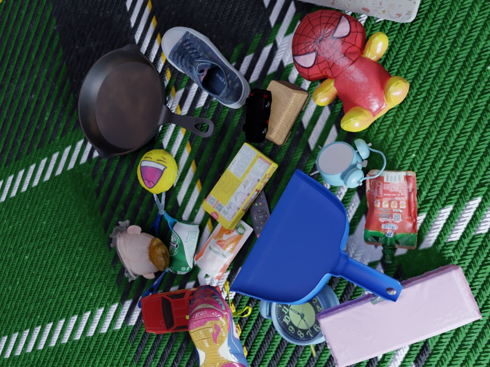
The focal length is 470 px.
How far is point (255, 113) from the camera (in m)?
0.79
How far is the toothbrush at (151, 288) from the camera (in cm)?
97.7
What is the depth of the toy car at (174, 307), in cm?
92.4
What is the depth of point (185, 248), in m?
0.90
